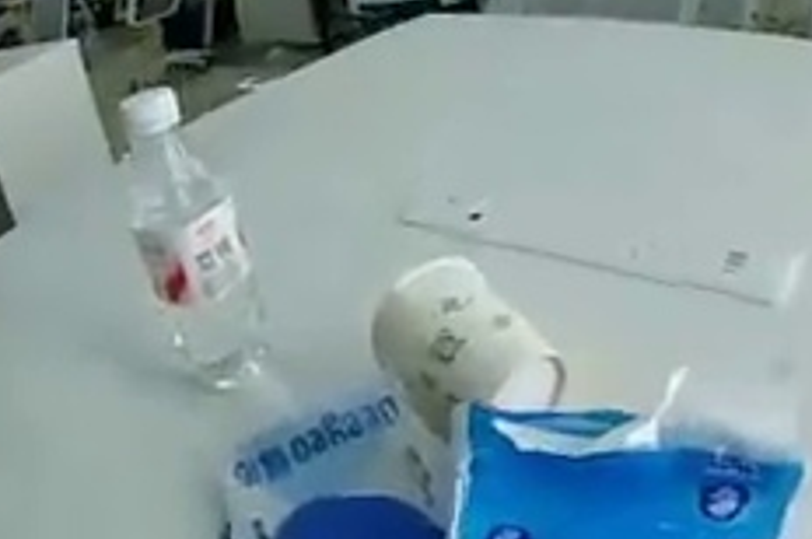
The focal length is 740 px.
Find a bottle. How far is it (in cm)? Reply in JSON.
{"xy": [187, 232], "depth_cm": 37.6}
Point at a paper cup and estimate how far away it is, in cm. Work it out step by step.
Position in the image: (449, 337)
Edges: (411, 407), (510, 308)
Apparent size = sqrt((510 - 411)^2 + (407 - 308)^2) = 140 px
Actual size ≈ 7.1 cm
Distance = focal length * actual size / apparent size = 740 * 7.1 / 140 = 37.5 cm
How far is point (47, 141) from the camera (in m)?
1.876
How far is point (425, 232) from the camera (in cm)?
59.0
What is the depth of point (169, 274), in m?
0.385
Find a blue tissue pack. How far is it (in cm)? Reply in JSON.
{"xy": [589, 530], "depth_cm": 28.3}
